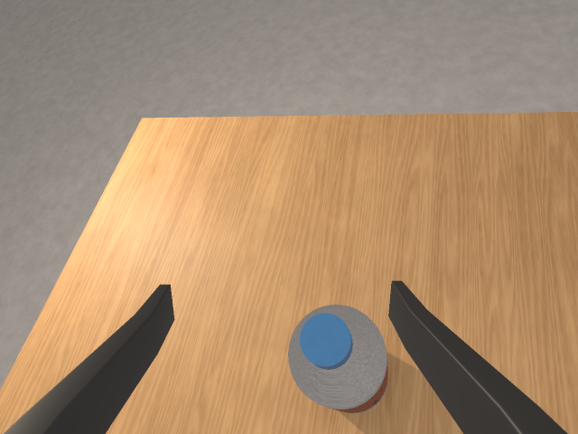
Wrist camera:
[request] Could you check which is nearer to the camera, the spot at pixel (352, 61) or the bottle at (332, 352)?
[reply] bottle at (332, 352)
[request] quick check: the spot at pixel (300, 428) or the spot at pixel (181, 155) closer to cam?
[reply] spot at pixel (300, 428)
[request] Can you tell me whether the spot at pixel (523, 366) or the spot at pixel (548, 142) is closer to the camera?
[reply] spot at pixel (523, 366)
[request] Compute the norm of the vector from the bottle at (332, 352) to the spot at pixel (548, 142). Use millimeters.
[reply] 378
